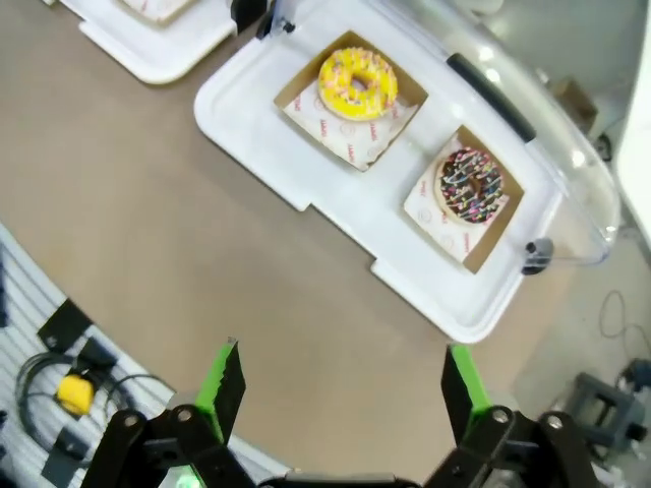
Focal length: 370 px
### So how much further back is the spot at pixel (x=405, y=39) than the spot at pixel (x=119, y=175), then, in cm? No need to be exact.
6 cm

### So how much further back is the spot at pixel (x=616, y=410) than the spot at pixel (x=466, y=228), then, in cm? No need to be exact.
98 cm

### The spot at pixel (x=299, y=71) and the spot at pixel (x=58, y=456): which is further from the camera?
the spot at pixel (x=58, y=456)

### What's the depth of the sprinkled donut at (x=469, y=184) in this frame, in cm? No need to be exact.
43 cm

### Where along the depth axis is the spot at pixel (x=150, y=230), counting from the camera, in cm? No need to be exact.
38 cm

